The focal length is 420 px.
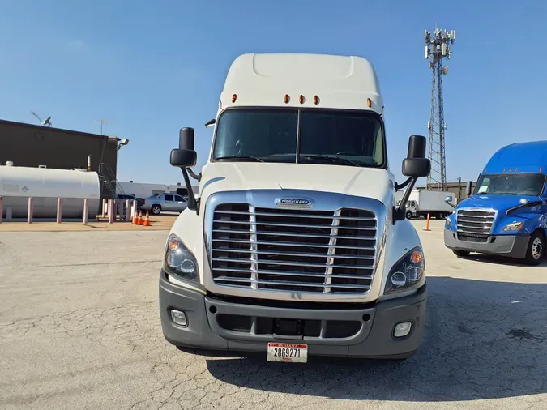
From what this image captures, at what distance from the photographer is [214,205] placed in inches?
136

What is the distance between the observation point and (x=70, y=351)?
4.15 metres

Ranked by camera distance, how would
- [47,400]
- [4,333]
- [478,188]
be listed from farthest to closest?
[478,188], [4,333], [47,400]

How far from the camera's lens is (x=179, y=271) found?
3.56 m

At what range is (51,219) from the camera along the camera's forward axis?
21.6m

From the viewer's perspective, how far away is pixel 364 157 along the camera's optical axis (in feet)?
15.4

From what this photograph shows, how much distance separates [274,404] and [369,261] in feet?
4.44

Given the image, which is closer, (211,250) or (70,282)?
(211,250)

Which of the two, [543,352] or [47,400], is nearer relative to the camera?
[47,400]

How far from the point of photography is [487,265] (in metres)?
10.7

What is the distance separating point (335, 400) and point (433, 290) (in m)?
4.68

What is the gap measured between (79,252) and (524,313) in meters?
9.84

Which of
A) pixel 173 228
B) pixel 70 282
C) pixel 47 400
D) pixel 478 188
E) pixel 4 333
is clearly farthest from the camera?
pixel 478 188

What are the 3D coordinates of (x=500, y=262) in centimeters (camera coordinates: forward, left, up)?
(1138, -619, -156)

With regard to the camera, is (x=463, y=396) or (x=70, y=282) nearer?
(x=463, y=396)

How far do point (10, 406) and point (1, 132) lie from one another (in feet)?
86.2

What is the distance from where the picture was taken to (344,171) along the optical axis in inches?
167

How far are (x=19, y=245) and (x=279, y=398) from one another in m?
10.8

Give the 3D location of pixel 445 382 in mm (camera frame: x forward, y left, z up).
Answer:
(3770, -1553, -1601)

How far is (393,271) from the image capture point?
11.3 feet

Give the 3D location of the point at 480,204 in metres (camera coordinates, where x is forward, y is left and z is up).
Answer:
(10.91, -5.40, 0.01)

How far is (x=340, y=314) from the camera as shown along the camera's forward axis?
3.28 m

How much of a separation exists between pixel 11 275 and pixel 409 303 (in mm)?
7240
